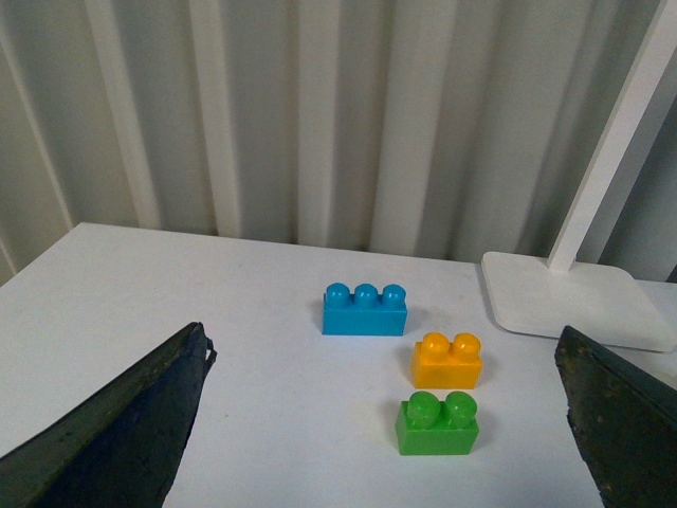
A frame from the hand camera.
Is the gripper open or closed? The gripper is open, with its two dark fingers wide apart.
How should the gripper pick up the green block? Grip its sides gently and lift straight up.
the yellow block at (446, 361) how wide
No need to be exact. Reply in plain English. From the image, the width of the yellow block at (446, 361) is estimated at 7 cm.
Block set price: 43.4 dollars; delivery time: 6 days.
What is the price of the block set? The block set costs 43.4 dollars.
The yellow block at (446, 361) — depth? No need to be exact. Reply in plain English. The picture puts the yellow block at (446, 361) at a depth of 42 cm.
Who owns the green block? Can't tell from the photo.
